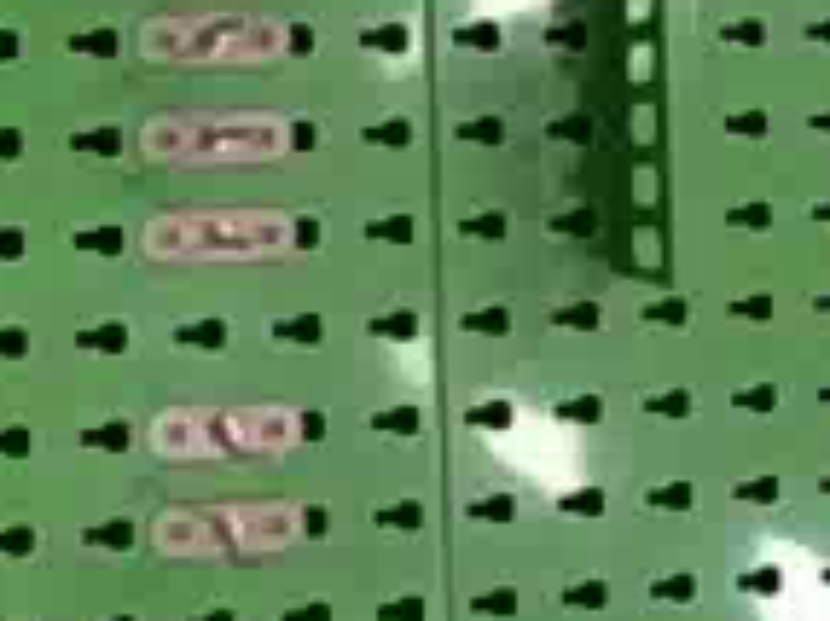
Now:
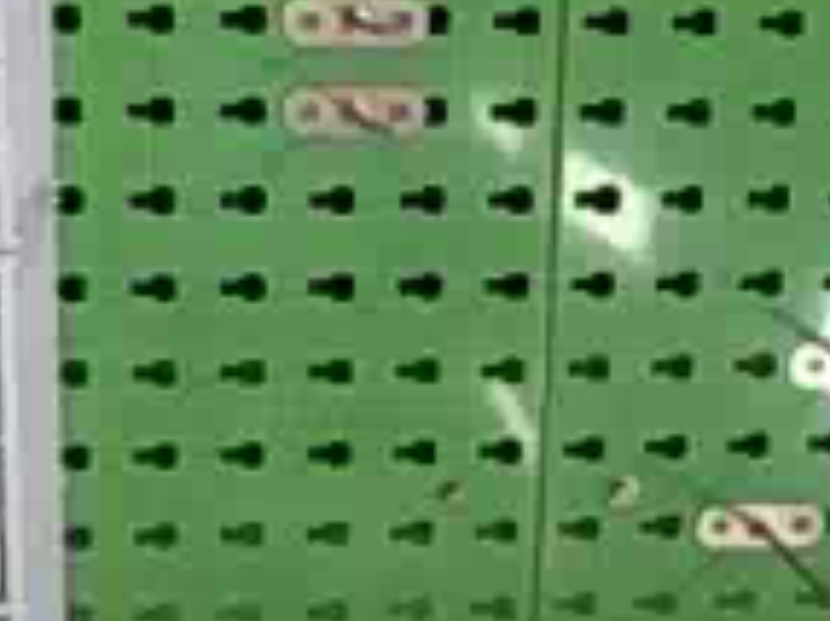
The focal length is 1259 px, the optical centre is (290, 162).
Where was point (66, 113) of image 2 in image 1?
out of view
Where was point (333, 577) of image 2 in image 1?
out of view
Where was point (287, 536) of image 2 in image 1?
out of view
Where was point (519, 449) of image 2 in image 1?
out of view
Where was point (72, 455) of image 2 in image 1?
out of view
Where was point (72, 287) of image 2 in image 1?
out of view
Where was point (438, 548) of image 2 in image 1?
out of view
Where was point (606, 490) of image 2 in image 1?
out of view
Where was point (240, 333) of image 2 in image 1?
out of view
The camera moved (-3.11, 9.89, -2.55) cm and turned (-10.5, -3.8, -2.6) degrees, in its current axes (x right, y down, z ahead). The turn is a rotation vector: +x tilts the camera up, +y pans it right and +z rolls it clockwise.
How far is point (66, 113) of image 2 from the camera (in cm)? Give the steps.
Same point in image 1: out of view, so can't triangulate
Depth by eye ≈ 72.5 cm
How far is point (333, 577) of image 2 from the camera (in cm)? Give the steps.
Same point in image 1: out of view, so can't triangulate
Depth by eye ≈ 77.3 cm
